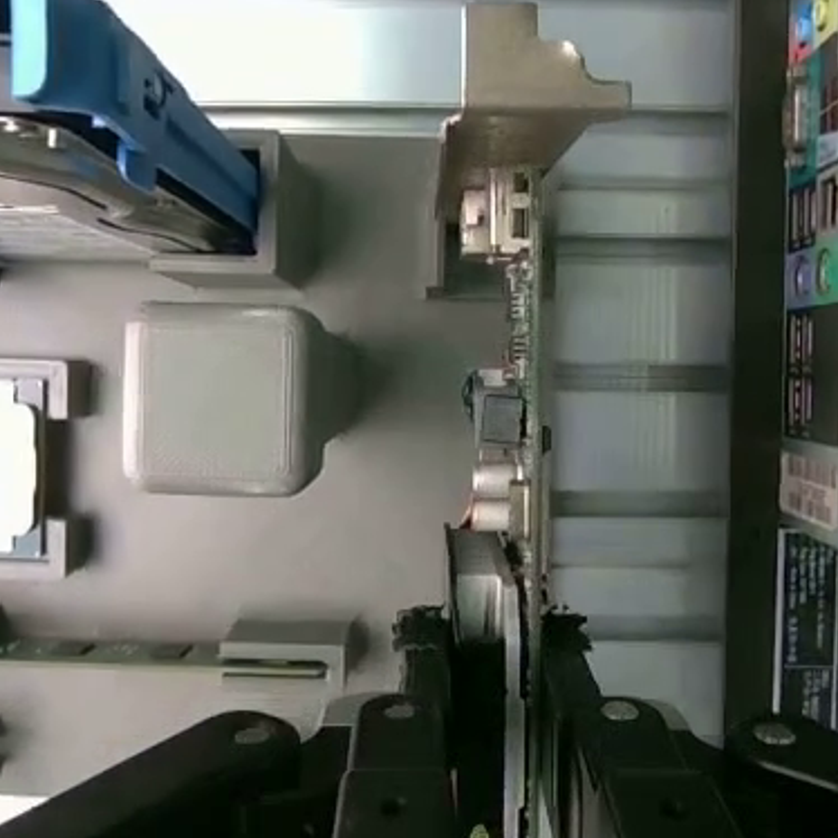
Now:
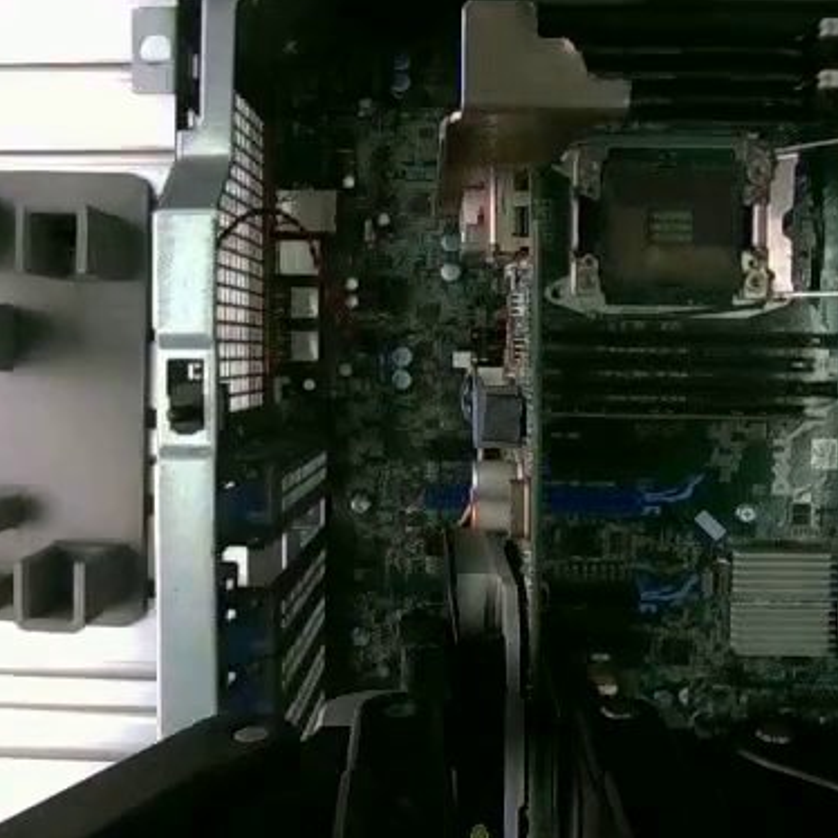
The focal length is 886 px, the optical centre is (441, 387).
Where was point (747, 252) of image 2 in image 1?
out of view
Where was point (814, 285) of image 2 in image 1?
out of view
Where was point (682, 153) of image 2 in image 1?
out of view
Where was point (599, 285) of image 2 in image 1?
out of view
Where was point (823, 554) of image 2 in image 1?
out of view
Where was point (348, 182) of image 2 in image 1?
out of view
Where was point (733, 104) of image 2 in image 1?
out of view
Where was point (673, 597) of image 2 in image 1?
out of view
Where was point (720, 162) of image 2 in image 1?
out of view
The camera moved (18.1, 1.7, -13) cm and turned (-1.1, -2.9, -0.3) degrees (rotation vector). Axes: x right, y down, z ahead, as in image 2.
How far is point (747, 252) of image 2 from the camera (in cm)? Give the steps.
Same point in image 1: out of view, so can't triangulate
Estimated depth ≈ 36.7 cm
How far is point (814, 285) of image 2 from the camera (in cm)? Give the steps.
Same point in image 1: out of view, so can't triangulate
Estimated depth ≈ 36.9 cm
